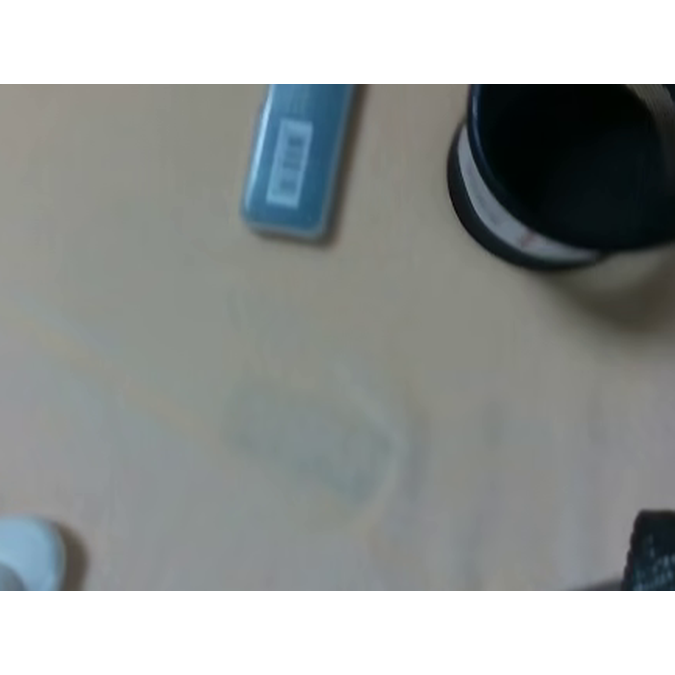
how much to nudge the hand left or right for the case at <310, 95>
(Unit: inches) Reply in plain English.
Taken left-right from the claw, the case at <310, 95> is located 1.5 in to the right.
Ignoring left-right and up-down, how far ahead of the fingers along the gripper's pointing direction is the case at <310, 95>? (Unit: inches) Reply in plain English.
The approach depth from the fingertips to the case at <310, 95> is about 10.8 in.
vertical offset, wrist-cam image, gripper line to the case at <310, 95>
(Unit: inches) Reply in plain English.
Measured in the wrist cam image, the case at <310, 95>'s vertical distance from the end effector's aim line is 0.9 in up.
